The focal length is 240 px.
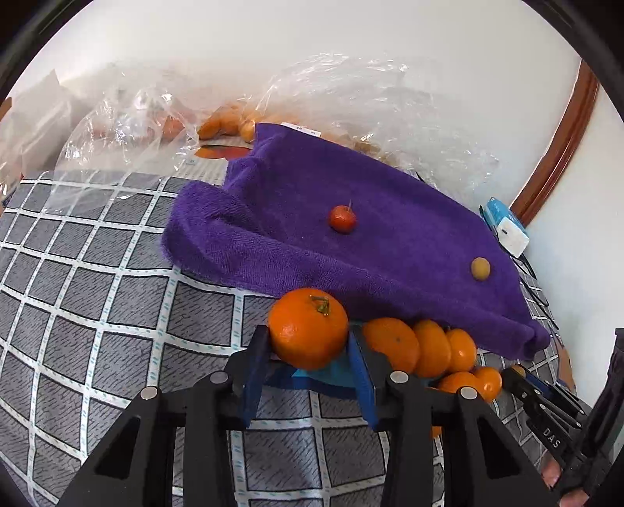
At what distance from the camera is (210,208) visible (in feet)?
0.40

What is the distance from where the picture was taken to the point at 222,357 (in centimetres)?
11.4

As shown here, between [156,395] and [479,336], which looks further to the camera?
[479,336]

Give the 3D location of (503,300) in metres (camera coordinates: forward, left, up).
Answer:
(0.227, -0.245, -0.038)

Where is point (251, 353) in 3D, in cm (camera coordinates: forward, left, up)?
(9.2, 2.3, -3.3)

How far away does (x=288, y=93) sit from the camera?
274mm

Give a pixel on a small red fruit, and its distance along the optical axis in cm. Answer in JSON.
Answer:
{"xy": [343, 218], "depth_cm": 19.4}

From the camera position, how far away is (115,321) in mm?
100

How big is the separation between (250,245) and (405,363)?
10.6 cm

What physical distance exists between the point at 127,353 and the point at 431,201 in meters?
0.36

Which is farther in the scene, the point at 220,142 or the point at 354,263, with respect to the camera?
the point at 220,142

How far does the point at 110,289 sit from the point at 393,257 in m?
0.22

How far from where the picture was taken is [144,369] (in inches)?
3.58

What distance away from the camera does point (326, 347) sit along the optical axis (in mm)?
104

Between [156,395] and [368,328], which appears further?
[368,328]

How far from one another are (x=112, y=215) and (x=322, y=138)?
26.0 centimetres

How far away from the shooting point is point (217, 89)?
290mm

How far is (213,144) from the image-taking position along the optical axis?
0.26 metres
